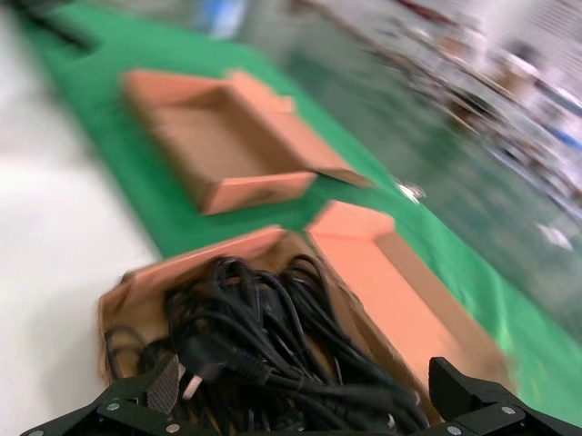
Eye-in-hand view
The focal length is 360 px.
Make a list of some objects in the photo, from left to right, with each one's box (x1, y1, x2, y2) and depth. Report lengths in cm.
- open cardboard box: [98, 203, 512, 422], 45.0 cm
- black power cable: [105, 255, 427, 436], 26.7 cm
- open cardboard box: [124, 70, 370, 214], 57.8 cm

